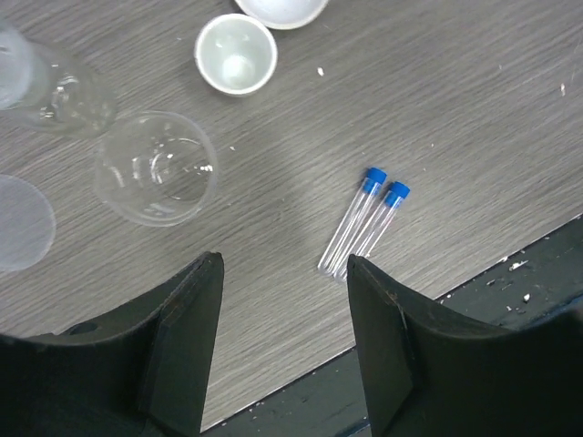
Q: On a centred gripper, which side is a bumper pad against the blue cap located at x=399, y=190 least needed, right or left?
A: Left.
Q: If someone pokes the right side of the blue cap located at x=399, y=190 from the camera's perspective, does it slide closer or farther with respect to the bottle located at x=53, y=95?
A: Closer.
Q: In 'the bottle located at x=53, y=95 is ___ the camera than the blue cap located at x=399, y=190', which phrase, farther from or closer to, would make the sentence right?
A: Closer to.
